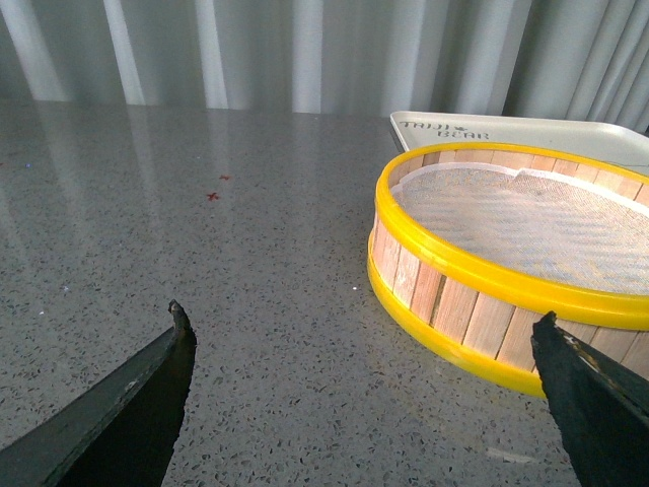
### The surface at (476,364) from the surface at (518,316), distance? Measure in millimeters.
39

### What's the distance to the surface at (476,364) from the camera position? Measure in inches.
8.5

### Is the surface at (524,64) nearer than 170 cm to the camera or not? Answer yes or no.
yes

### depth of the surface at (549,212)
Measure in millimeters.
334

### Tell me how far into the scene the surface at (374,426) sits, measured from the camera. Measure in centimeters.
19.3

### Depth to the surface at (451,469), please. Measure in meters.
0.176

